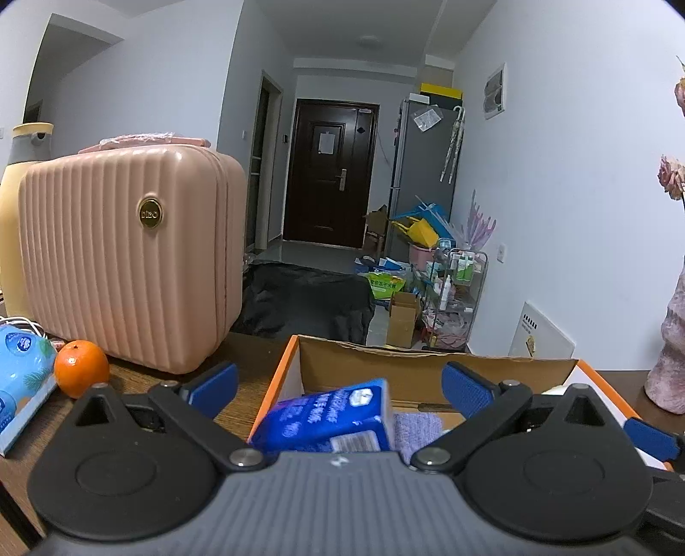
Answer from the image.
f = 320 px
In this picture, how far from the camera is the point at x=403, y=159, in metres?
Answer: 2.606 m
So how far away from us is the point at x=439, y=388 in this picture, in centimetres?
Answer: 30.7 cm
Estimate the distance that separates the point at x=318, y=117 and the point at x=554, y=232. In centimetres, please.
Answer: 393.9 cm
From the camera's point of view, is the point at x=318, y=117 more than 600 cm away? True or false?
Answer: false
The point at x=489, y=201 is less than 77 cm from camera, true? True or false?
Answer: false
